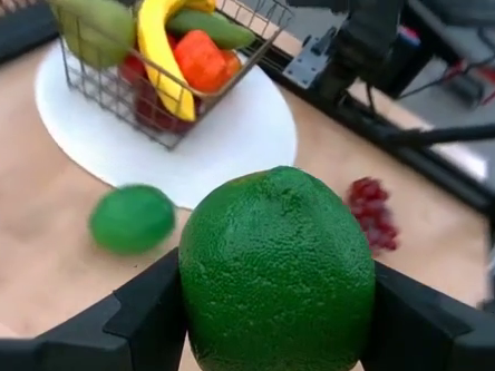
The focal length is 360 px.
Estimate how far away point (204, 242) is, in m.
0.08
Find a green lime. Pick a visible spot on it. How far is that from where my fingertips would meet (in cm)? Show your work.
Where the fingertips would meet: pixel (262, 267), depth ≈ 11.0 cm
Green lime: pixel (277, 277), depth ≈ 7.7 cm
Forward = object depth - fingertip depth = 7.7 - 11.0 = -3.3 cm
Right of the fingertips ≈ 0.0 cm
Down from the fingertips ≈ -0.3 cm
Total distance = √(forward² + right² + down²) = √((-3.3)² + 0.0² + (-0.3)²) = 3.3 cm
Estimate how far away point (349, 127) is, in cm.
63.0
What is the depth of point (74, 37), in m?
0.39
